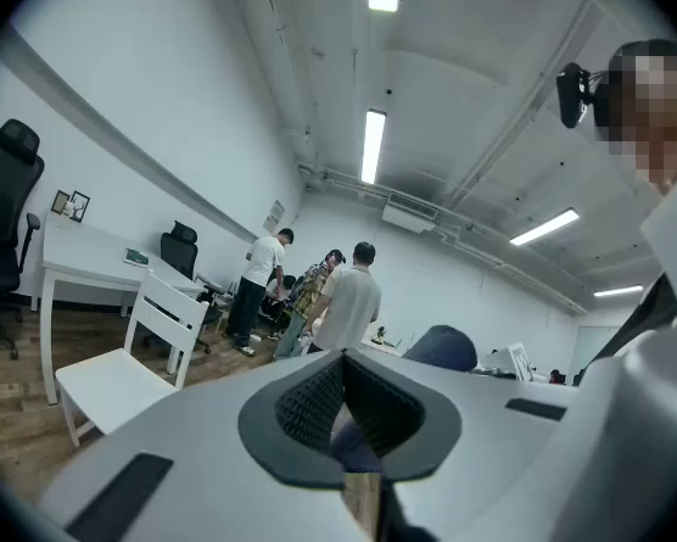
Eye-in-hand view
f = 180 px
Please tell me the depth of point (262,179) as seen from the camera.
The range from the camera to point (262,179) is 2.414 m.
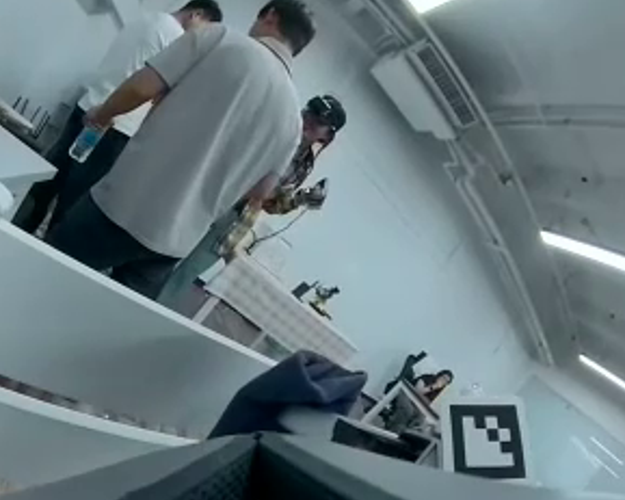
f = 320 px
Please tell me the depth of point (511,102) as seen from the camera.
The range from the camera to point (511,102) is 2.812 m.
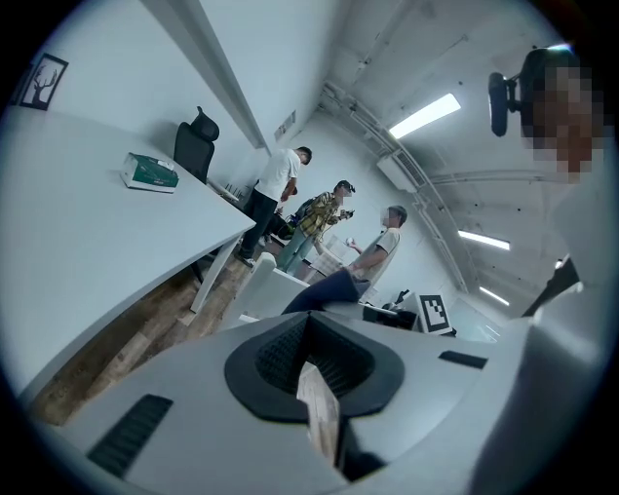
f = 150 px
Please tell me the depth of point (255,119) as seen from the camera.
The range from the camera to point (255,119) is 1.244 m.
